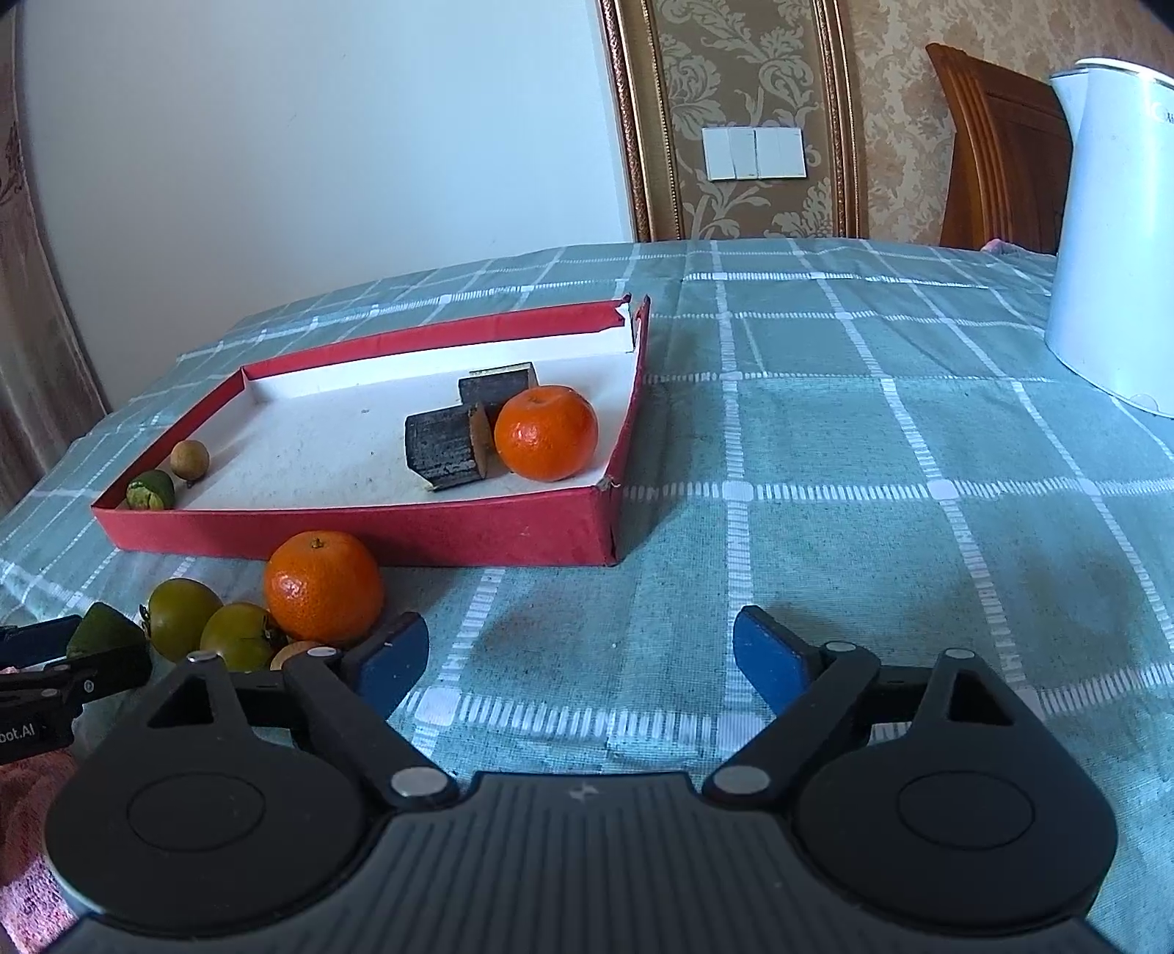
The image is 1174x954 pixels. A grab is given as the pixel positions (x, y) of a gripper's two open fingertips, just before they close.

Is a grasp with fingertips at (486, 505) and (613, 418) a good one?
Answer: Yes

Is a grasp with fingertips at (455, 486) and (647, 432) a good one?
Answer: No

